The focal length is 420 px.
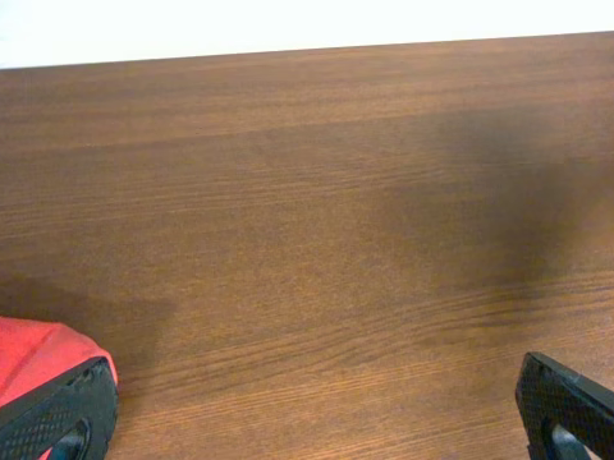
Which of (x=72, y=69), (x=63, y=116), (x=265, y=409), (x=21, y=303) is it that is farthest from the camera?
(x=72, y=69)

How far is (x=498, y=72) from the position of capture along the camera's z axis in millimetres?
558

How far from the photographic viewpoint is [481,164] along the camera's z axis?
1.515 ft

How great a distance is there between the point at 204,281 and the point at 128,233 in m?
0.090

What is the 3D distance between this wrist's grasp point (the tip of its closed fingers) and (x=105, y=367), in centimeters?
4.7

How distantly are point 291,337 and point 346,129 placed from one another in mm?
255

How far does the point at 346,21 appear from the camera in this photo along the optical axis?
1.775ft

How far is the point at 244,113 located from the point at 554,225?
359mm

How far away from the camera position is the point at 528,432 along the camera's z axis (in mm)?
90

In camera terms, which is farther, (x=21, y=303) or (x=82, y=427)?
(x=21, y=303)

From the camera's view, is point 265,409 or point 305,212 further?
point 305,212

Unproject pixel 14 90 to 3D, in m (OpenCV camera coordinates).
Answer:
(-0.340, -0.163, 0.490)

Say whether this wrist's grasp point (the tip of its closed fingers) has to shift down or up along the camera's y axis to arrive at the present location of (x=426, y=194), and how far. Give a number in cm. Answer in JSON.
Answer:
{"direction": "up", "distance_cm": 7.1}

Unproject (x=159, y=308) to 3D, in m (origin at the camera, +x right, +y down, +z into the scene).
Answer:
(-0.123, 0.066, 0.350)

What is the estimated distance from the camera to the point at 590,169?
18.31 inches

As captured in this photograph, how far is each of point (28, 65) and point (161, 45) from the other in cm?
16.1

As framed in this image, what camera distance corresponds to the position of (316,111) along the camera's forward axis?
1.622 ft

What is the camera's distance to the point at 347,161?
45.3cm

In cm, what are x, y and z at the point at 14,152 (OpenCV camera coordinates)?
(-30.4, -8.1, 43.8)

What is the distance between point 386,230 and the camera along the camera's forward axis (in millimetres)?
405

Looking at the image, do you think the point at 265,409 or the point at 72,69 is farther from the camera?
the point at 72,69

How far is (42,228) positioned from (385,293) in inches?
12.60

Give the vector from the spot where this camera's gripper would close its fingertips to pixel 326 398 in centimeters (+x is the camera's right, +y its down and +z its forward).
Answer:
(1.3, 9.5, 22.1)

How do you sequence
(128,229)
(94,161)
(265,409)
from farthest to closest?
(94,161) → (128,229) → (265,409)

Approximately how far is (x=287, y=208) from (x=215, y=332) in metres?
0.139

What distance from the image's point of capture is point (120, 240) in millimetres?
385

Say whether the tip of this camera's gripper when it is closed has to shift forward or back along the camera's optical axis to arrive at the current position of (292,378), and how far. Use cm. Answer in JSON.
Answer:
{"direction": "forward", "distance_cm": 22.8}
